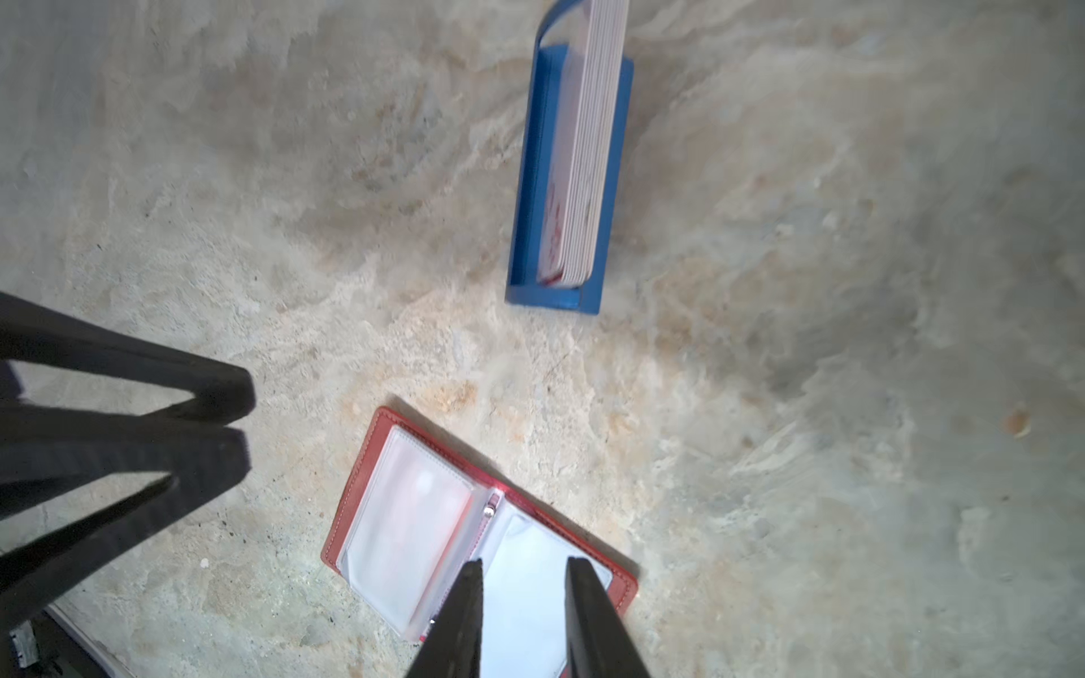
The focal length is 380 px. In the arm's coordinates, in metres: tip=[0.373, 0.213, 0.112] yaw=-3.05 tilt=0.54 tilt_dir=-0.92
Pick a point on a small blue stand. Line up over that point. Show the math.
Small blue stand: pixel (525, 250)
Where the gripper would land: (580, 470)
Offset right in the image ~ -0.022 m
Offset up in the image ~ 0.098 m
Image right, in the arm's axes = (cos(yaw), sin(yaw)) = (cos(-3.05), sin(-3.05)) = (-0.996, -0.091)
Image up, in the arm's axes = (-sin(yaw), cos(yaw)) = (0.091, -0.996)
Move = offset right * image right + offset up * image up = -0.022 * (-0.996, -0.091) + 0.098 * (0.091, -0.996) = (0.031, -0.096) m
Goal = tip + move = (0.373, 0.213) + (0.031, -0.096) = (0.404, 0.117) m
Distance to move = sqrt(0.031**2 + (-0.096)**2) = 0.101 m
Lined up to begin with (within 0.02 m)? 0.101 >= 0.02, so no
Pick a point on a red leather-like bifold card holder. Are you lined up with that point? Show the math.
Red leather-like bifold card holder: pixel (427, 514)
Where the gripper would land: (580, 470)
Offset right in the image ~ -0.079 m
Offset up in the image ~ -0.024 m
Image right, in the arm's axes = (cos(yaw), sin(yaw)) = (cos(-3.05), sin(-3.05)) = (-0.996, -0.091)
Image up, in the arm's axes = (-sin(yaw), cos(yaw)) = (0.091, -0.996)
Move = offset right * image right + offset up * image up = -0.079 * (-0.996, -0.091) + (-0.024) * (0.091, -0.996) = (0.076, 0.031) m
Goal = tip + move = (0.373, 0.213) + (0.076, 0.031) = (0.449, 0.244) m
Distance to move = sqrt(0.076**2 + 0.031**2) = 0.082 m
Lined up (within 0.02 m)? 0.082 >= 0.02, so no
